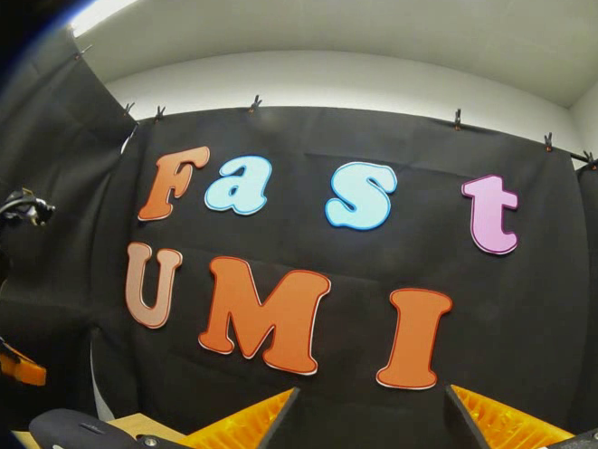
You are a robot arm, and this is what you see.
From where this photo was taken, how far away is the surface at <350, 178> (mm)? -> 850
What distance separates the surface at <508, 367> from the surface at <200, 369> (mm)? -> 863
How much further away from here is the surface at <339, 151> than the surface at <200, 369> (mm)? -> 190
Guess how far the surface at <156, 371> is from the lens. I need it in mm. -> 737
Is it the case that the surface at <508, 367> is closer to the camera than the surface at <497, 172>? -> Yes
How far do you reckon the surface at <339, 151> is from the surface at <156, 371> (mm)? -> 987
The surface at <517, 265> is less than 400 mm from camera, true? -> No
